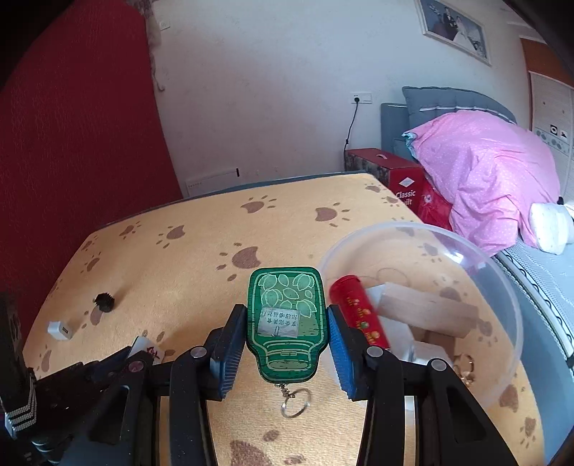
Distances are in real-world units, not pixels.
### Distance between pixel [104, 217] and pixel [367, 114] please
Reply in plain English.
Close to 1.69 metres.

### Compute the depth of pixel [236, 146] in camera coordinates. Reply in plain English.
Approximately 1.37 metres.

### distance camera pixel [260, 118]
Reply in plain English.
1.28 metres, roughly.

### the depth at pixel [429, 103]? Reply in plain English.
About 1.05 metres.

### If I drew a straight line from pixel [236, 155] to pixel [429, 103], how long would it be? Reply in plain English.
Roughly 1.44 metres in a straight line.

